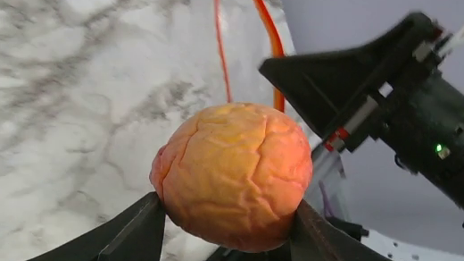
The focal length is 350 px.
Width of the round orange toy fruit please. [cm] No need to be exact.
~6 cm

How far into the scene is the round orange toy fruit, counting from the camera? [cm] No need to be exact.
~12 cm

